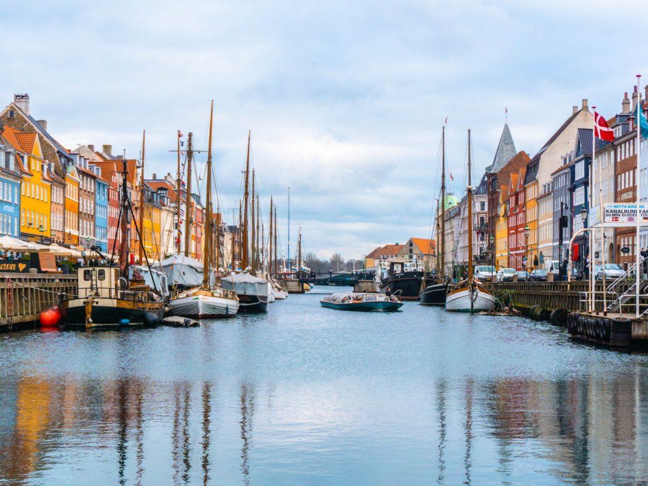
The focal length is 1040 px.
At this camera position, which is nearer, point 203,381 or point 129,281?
point 203,381

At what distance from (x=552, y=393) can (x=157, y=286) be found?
47.3 metres

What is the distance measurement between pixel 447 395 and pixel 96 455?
42.6 ft

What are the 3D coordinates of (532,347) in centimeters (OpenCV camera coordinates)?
(970, 485, 4864)

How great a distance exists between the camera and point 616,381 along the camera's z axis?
32863 mm

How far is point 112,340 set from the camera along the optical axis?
50104 millimetres

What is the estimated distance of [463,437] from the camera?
22.0m

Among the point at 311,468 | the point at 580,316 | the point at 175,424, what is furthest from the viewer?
the point at 580,316

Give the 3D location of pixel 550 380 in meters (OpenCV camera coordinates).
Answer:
(7.28, 4.42, 33.58)

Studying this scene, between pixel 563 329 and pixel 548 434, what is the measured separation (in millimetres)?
42900

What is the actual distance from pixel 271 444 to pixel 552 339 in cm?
3551

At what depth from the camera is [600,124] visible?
1885 inches

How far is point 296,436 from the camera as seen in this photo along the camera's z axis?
2206 cm

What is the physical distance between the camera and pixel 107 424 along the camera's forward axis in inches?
909

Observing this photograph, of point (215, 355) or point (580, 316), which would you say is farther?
point (580, 316)

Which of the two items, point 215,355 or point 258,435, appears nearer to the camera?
point 258,435

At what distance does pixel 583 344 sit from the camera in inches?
1941

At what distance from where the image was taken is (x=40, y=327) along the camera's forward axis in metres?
60.4

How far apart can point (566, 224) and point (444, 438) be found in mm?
51154

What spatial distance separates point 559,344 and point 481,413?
2533cm

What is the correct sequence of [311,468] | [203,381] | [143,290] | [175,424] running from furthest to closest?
[143,290] → [203,381] → [175,424] → [311,468]

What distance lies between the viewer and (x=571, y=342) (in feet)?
169

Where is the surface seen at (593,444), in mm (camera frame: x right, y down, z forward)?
(5398, 4031, 20917)
